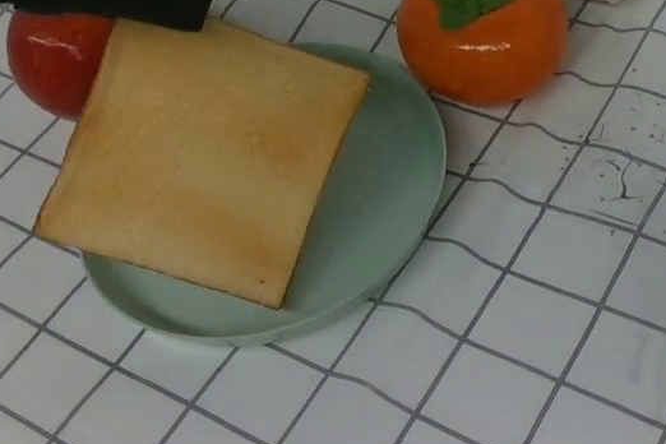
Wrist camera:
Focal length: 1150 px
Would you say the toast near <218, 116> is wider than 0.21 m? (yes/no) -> No.
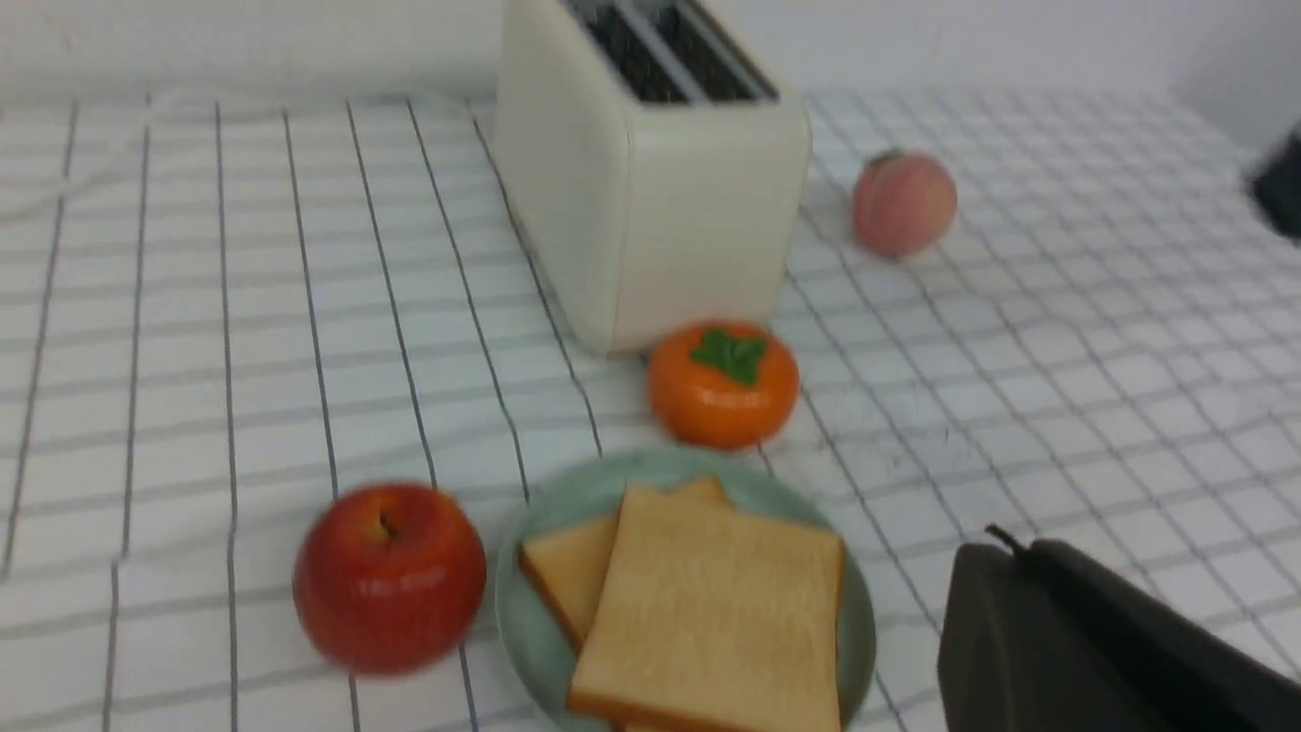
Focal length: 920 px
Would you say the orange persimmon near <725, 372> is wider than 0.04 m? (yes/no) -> Yes.
